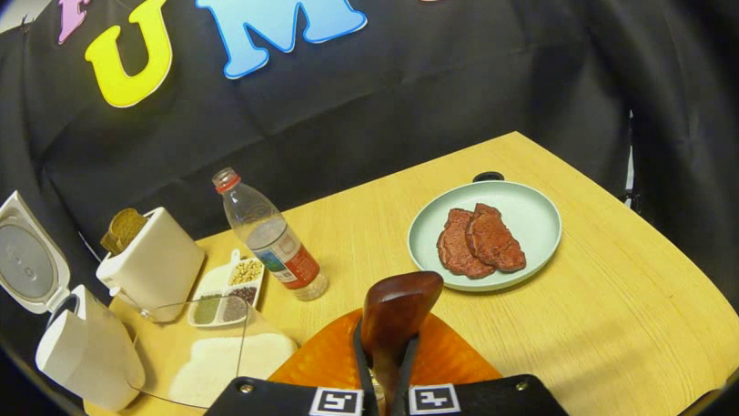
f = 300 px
camera depth of the spot at (357, 380) - 8 centimetres
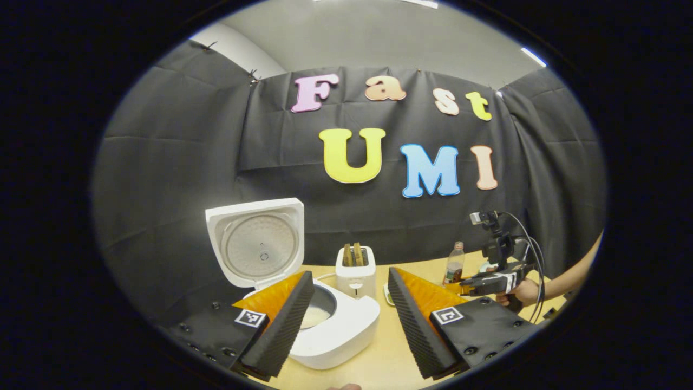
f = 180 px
camera depth of the spot at (477, 199) - 79 centimetres
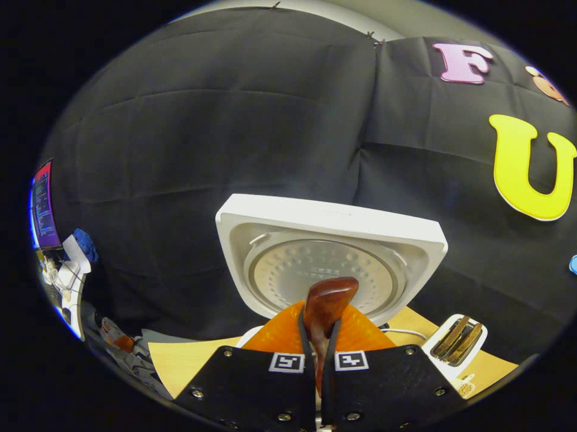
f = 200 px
camera depth of the spot at (414, 173) - 52 centimetres
